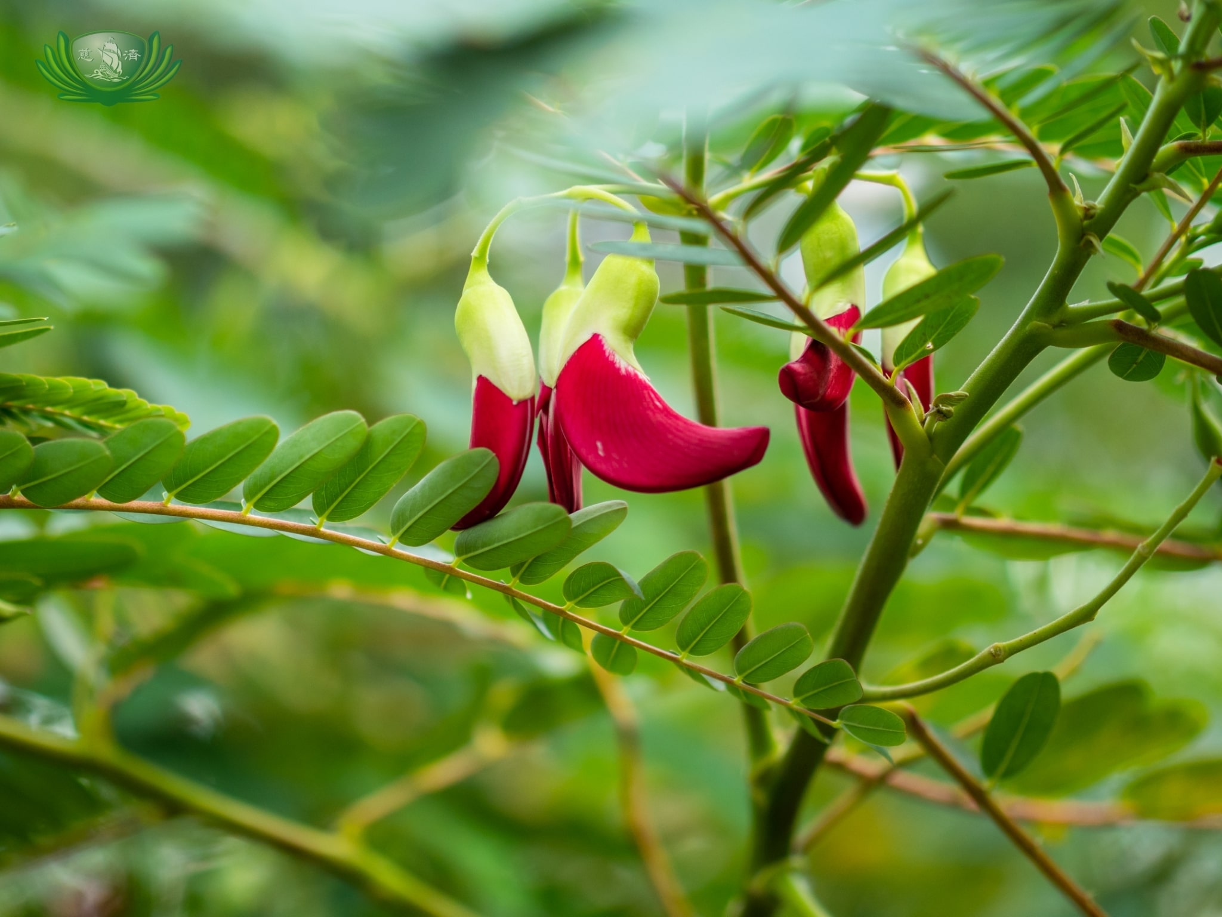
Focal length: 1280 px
Operator: Between the thick green stem at 709,415 and the red flower at 627,397, which is at greater depth?
Robot: thick green stem
Operator: What is the longest measurement of the cluster of flowers at 623,399 (cm)? A rough figure will do. Leave out the unit.
Robot: 11
